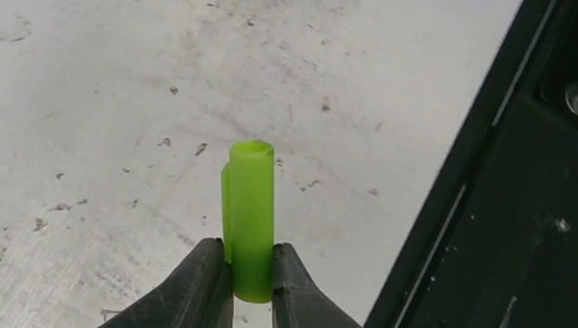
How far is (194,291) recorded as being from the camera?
0.102 metres

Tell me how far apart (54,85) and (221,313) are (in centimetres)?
28.8

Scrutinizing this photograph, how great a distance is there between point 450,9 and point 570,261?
0.217 m

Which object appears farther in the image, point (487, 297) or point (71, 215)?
point (487, 297)

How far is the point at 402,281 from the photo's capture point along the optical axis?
391 mm

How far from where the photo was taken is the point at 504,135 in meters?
0.439

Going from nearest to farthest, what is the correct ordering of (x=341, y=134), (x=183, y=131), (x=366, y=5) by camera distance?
(x=183, y=131) < (x=341, y=134) < (x=366, y=5)

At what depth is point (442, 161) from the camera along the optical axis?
421 mm

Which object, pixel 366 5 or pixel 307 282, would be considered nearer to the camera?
pixel 307 282

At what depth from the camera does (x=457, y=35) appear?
17.81 inches

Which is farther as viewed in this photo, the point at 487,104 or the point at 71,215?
the point at 487,104

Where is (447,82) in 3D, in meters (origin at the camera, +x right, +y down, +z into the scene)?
(0.123, -0.062, 0.439)

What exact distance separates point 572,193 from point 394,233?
0.505 feet

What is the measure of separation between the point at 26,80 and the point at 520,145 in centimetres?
36.3

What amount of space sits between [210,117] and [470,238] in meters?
0.208

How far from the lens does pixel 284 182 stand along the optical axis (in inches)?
15.15

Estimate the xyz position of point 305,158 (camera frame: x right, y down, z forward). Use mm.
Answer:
(11, -3, 393)

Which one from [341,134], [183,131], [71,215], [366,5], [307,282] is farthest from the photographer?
[366,5]

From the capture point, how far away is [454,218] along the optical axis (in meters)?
0.415

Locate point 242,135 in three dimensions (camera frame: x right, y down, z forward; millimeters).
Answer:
(-33, -19, 385)

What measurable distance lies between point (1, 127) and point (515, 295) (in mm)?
372

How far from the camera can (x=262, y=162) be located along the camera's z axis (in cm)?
13.2

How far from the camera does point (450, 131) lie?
429mm
